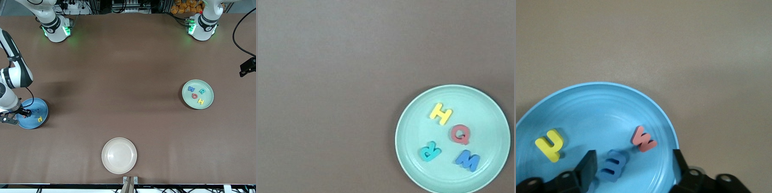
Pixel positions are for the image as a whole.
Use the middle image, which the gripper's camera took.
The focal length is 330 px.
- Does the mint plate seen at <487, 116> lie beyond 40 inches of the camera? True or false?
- false
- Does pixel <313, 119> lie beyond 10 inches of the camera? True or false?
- true
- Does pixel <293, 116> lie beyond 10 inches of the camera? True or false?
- true
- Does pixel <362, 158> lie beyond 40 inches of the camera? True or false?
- false
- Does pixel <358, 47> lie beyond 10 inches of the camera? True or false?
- true
